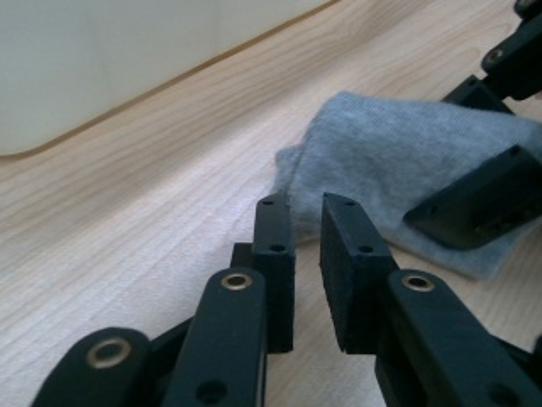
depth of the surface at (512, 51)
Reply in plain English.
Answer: Along the camera's viewing axis, the surface at (512, 51) is 4.8 inches out.
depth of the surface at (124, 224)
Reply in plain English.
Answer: Along the camera's viewing axis, the surface at (124, 224) is 5.1 inches out.
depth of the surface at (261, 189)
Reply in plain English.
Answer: Along the camera's viewing axis, the surface at (261, 189) is 5.7 inches out.
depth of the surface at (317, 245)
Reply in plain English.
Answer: Along the camera's viewing axis, the surface at (317, 245) is 4.8 inches out.
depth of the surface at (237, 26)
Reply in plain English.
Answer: Along the camera's viewing axis, the surface at (237, 26) is 7.0 inches out.
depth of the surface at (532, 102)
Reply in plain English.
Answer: Along the camera's viewing axis, the surface at (532, 102) is 7.8 inches out.
